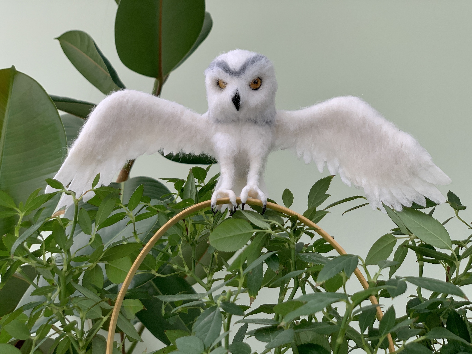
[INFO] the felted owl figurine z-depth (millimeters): 427
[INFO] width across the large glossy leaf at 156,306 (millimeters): 72
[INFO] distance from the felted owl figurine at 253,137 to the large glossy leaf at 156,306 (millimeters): 196
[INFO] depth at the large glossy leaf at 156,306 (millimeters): 477
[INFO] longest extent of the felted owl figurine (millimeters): 327
